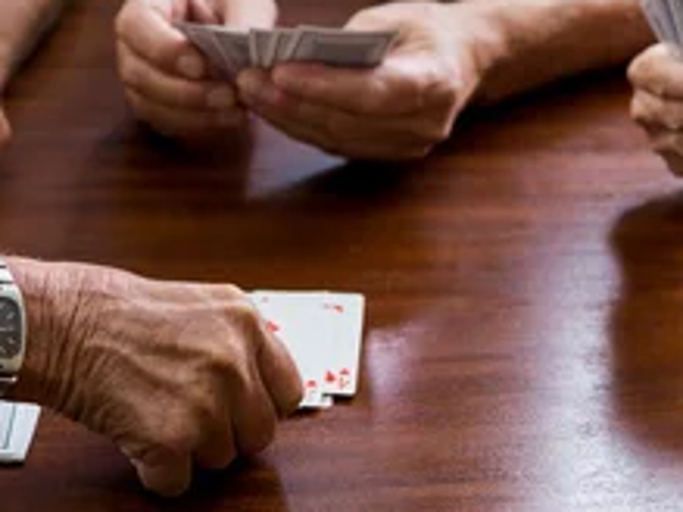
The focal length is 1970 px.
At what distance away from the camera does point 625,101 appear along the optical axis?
190cm

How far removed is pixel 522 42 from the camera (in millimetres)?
1864

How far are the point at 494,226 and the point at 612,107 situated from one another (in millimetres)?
278

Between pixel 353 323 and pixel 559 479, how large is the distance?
231mm

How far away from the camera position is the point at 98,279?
1350 mm

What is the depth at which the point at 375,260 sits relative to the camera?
1609 mm

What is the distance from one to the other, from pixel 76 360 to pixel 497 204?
20.1 inches

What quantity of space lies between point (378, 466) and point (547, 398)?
0.51ft

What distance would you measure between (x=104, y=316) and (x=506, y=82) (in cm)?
65

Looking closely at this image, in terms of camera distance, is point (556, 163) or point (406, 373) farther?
point (556, 163)

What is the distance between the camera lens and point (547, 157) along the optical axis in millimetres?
1790

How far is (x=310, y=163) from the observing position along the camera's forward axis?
1.76 m

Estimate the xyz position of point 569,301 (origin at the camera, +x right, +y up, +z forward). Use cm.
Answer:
(18, -4, 156)

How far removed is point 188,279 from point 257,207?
5.7 inches

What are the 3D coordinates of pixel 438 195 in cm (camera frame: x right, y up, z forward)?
(8, 5, 171)

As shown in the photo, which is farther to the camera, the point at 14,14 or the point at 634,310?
the point at 14,14

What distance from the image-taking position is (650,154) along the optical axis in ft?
5.89

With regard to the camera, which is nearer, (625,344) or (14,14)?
(625,344)

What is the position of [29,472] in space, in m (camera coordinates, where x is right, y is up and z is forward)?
(-0.21, -0.15, 1.33)

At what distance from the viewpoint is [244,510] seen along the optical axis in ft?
4.27

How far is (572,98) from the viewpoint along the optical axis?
190 centimetres
